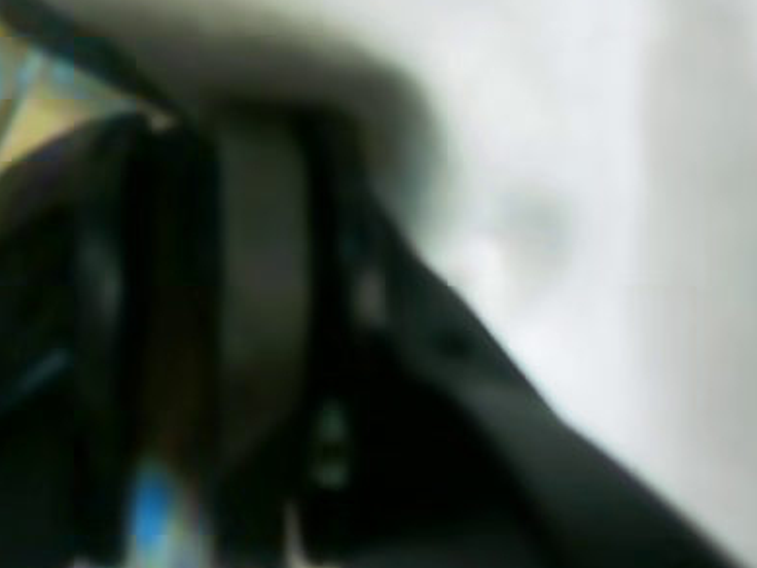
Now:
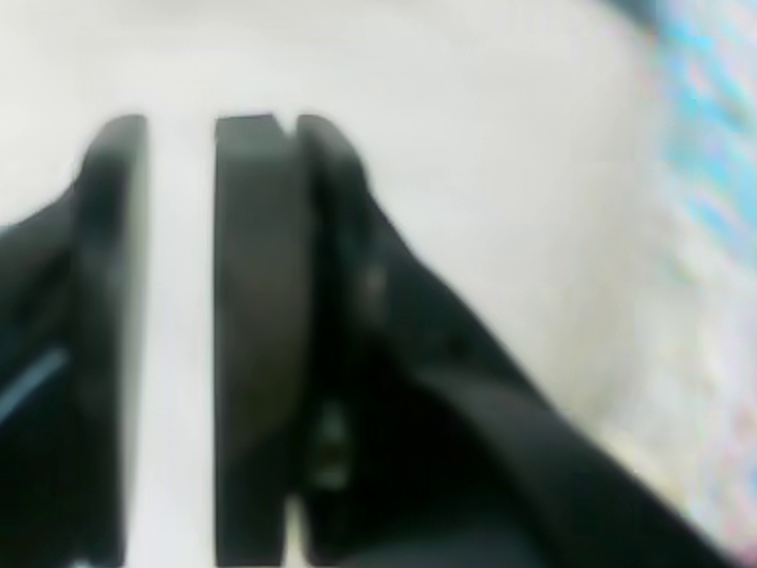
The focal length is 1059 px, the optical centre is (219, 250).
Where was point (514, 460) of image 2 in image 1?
on the gripper
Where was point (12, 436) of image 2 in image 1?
on the gripper
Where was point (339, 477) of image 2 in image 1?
on the gripper
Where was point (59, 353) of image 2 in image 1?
on the gripper
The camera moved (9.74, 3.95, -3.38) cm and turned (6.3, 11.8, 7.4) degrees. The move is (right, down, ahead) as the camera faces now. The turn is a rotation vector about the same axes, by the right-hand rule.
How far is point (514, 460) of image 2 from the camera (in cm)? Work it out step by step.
Same point in image 1: it moves with the camera, so can't triangulate
Estimated depth ~ 7.3 cm
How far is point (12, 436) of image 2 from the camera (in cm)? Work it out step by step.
Same point in image 1: it moves with the camera, so can't triangulate
Estimated depth ~ 8.8 cm
